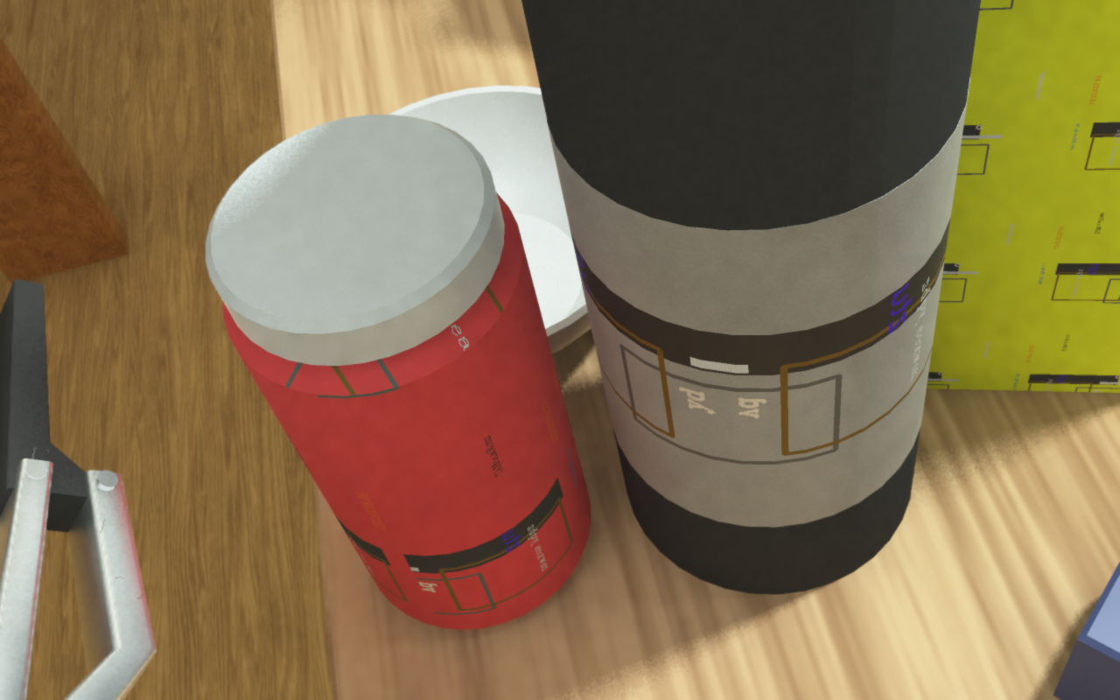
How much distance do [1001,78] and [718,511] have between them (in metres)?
0.127

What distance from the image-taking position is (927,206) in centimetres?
24.7

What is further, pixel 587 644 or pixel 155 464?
pixel 155 464

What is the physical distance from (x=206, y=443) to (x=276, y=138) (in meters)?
0.540

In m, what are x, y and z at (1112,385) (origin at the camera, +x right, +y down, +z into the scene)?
(0.168, 0.011, 0.373)

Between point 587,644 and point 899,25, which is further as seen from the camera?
point 587,644

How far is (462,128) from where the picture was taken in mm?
453

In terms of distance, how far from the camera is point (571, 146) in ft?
0.798

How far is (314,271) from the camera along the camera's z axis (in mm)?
258

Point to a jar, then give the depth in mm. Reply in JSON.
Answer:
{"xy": [407, 361], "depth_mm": 261}

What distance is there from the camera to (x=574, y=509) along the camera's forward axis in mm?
348

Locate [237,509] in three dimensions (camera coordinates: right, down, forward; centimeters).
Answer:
(-37.7, 18.7, 143.3)

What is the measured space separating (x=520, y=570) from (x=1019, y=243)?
0.530 feet

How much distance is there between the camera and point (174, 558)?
55.31 inches

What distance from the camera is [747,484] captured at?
1.004ft

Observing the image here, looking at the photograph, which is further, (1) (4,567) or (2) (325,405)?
(2) (325,405)

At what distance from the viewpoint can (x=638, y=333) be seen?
0.275m

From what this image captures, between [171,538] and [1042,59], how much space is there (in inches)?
51.32
